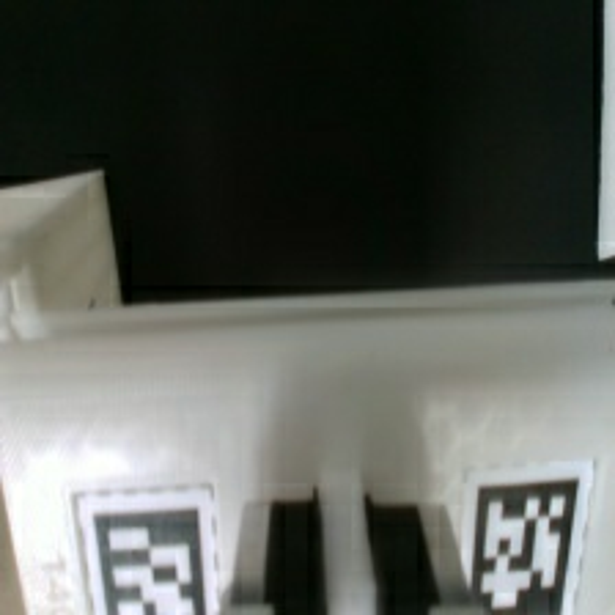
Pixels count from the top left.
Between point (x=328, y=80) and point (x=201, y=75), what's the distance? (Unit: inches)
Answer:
It's about 1.5 inches.
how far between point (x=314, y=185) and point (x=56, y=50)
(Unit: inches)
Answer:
Just about 3.1 inches.
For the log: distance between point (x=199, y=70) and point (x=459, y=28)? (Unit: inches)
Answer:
Best guess: 3.2 inches.
